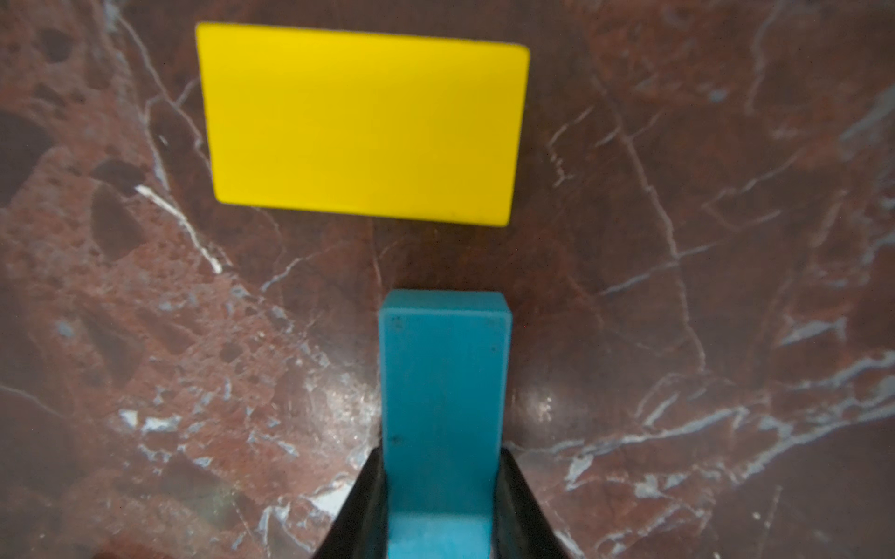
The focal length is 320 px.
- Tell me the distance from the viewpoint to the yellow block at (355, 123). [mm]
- Looks like 59 millimetres.
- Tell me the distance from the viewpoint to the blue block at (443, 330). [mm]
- Looks like 69 millimetres.
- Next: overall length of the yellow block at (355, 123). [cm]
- It's 6.0 centimetres long.
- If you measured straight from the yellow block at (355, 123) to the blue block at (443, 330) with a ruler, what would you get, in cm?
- Looks like 4.2 centimetres.
